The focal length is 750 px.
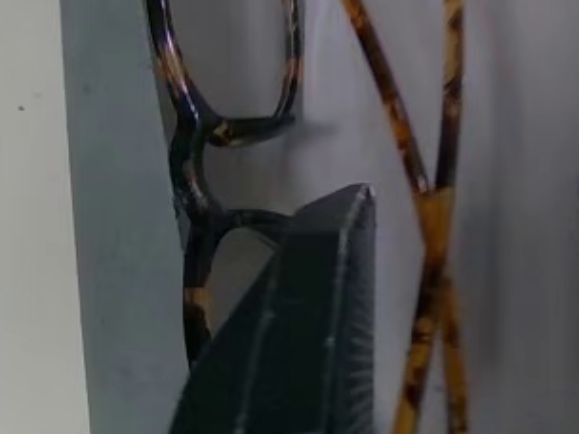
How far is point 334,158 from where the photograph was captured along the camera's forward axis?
15.8cm

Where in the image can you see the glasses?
[292, 48]

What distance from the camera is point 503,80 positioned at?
0.170 meters

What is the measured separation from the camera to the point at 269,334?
0.225 feet

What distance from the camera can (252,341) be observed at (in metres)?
0.069

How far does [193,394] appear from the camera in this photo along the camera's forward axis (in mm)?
66

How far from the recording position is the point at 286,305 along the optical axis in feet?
0.232
